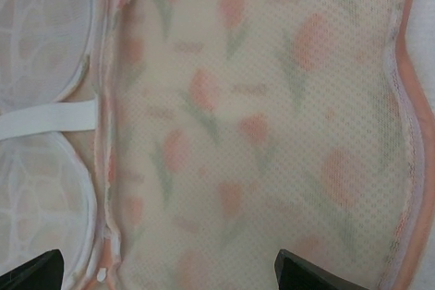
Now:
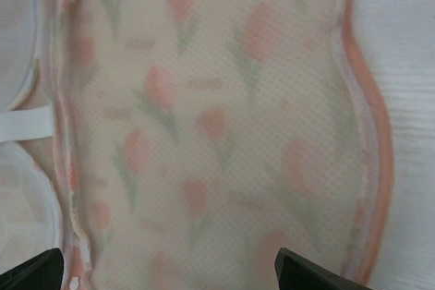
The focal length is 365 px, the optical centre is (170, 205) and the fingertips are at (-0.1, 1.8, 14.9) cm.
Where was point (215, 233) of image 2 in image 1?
[248, 236]
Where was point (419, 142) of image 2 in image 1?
out of view
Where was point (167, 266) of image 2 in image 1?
[196, 265]
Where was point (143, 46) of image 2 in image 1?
[192, 49]
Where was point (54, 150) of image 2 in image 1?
[96, 143]
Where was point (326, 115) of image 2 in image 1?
[372, 128]
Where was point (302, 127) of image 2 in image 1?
[346, 138]
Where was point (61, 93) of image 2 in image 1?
[108, 89]
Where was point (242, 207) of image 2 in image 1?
[278, 212]
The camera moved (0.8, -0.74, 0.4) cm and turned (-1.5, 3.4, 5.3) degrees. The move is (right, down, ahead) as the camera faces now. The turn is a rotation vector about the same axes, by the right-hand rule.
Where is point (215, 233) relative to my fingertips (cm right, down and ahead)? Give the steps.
Same point in image 1: (248, 236)
Lens distortion: small
Corrected for the turn = (248, 236) rotated by (1.5, -3.4, -5.3) degrees = (228, 220)
Disparity in x = 228 − 215 = 13 px
Pixels from centre = 228 − 170 = 58 px
Depth = (focal length × move right − pixels from centre × move ahead) / disparity = (365 × 0.8 − 58 × 0.4) / 13 = (292 − 23.2) / 13 = 268.8 / 13 = 20.7 cm
Right of the camera = (x − centre x) × depth / focal length = (215 − 170) × 20.7 / 365 = 2.6 cm
Down from the camera = (y − centre y) × depth / focal length = (233 − 205) × 20.7 / 365 = 1.6 cm
From the fingertips = (right, down, depth) − fingertips = (2.6, 1.6, 20.7) − (-0.1, 1.8, 14.9) = (2.7, -0.2, 5.8) cm
Between the fingers? no
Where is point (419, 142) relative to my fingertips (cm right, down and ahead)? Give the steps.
Same point in image 1: out of view, so can't triangulate
Depth by eye ≈ 16.7 cm
Right of the camera ≈ 11.6 cm
Down from the camera ≈ -2.9 cm
From the fingertips = (right, down, depth) − fingertips = (11.6, -2.9, 16.7) − (-0.1, 1.8, 14.9) = (11.7, -4.7, 1.8) cm
Between the fingers? no
